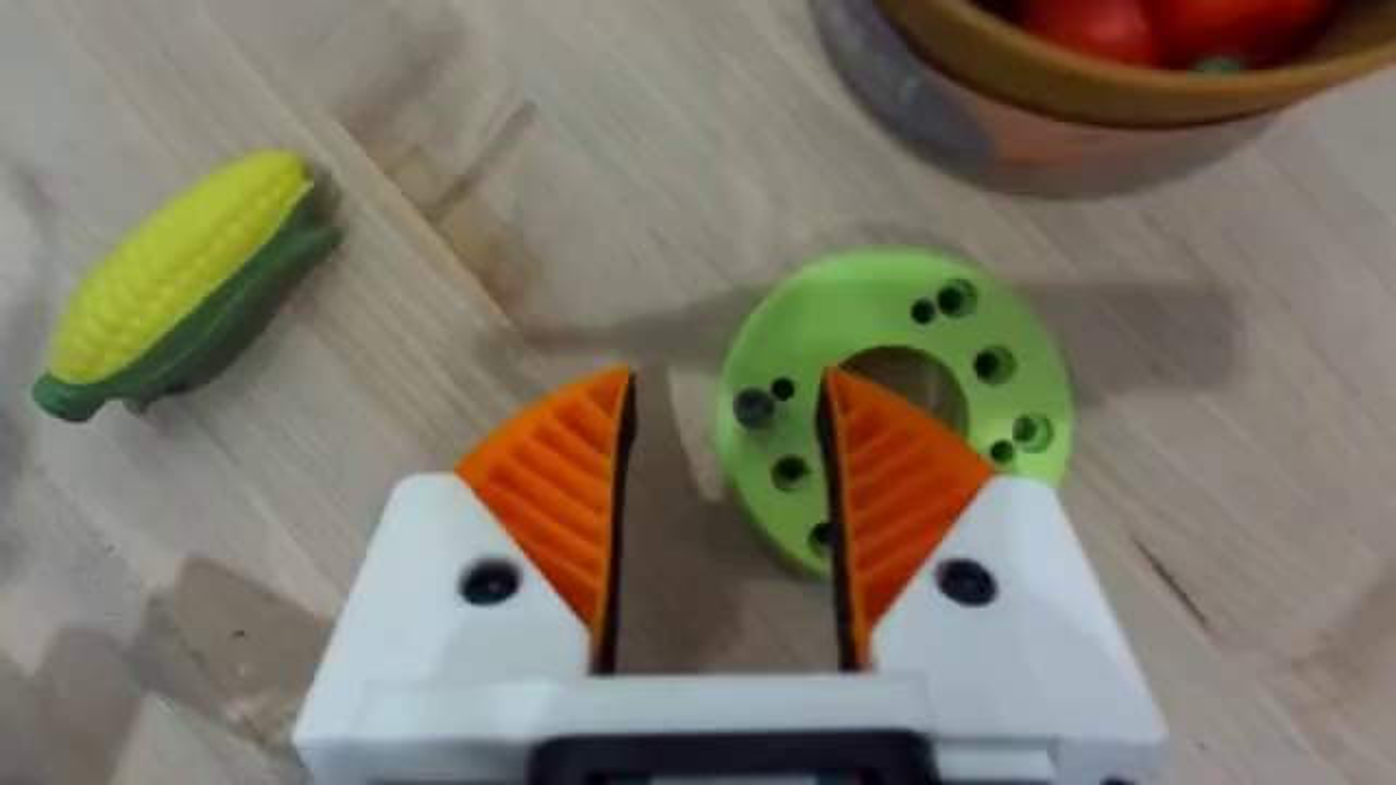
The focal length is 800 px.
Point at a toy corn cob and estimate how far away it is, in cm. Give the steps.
Position in the image: (177, 302)
Endpoints: (56, 413), (313, 175)
Size in pixels = sqrt((313 - 56)^2 + (413 - 175)^2) = 350 px
Actual size ≈ 9.3 cm
Distance from the camera = focal length * actual size / size in pixels = 800 * 9.3 / 350 = 21.3 cm
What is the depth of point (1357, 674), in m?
0.211
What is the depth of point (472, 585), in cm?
14.2
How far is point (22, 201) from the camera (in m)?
0.239
